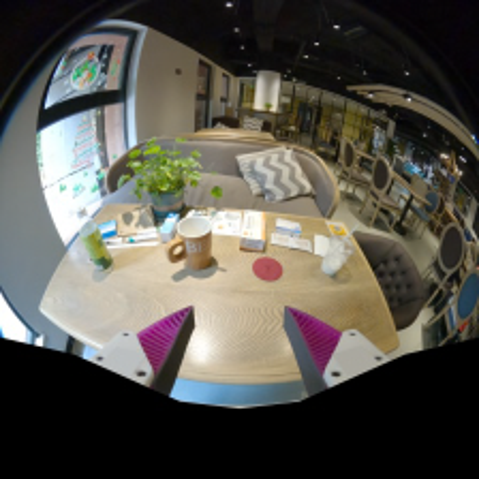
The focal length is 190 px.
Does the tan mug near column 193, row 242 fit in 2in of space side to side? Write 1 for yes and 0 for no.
0
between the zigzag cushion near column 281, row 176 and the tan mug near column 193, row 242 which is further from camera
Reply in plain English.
The zigzag cushion lies farther out.
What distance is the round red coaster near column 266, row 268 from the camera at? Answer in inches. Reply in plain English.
I'd say 21.4in.
